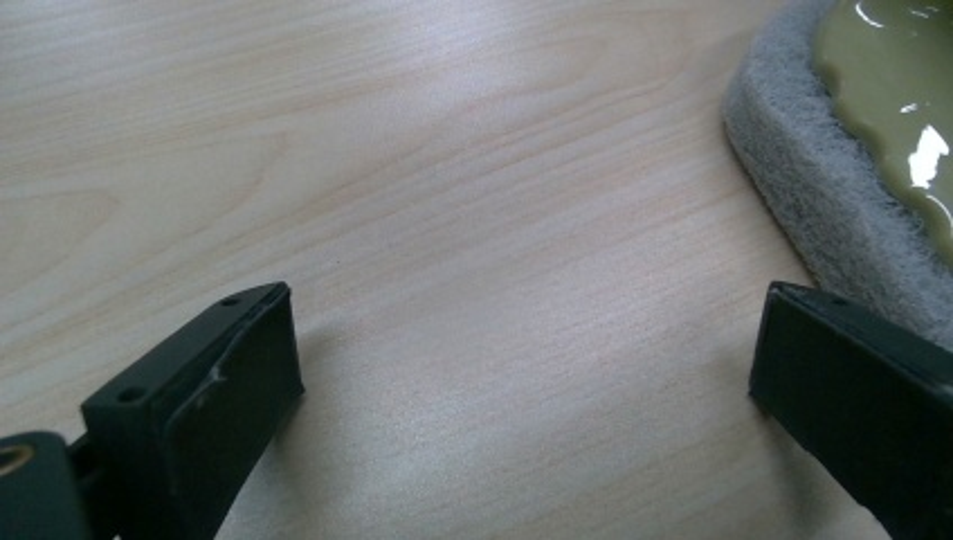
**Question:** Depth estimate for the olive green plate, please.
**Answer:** 102 mm.

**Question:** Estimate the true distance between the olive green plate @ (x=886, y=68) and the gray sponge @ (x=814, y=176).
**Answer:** 28 mm.

